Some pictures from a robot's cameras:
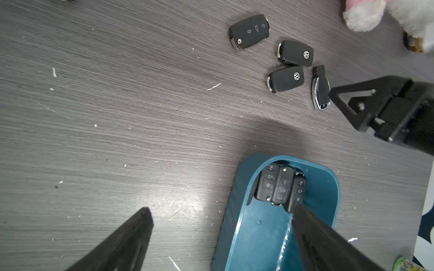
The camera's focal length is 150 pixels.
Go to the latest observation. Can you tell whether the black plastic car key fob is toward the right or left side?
Right
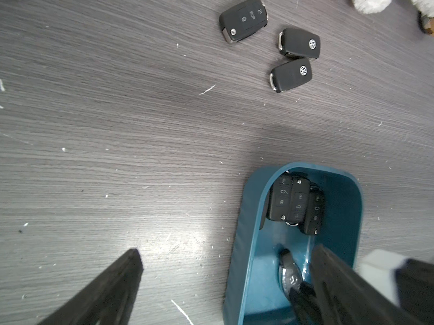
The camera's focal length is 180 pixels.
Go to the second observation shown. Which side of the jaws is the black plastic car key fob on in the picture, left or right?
Right
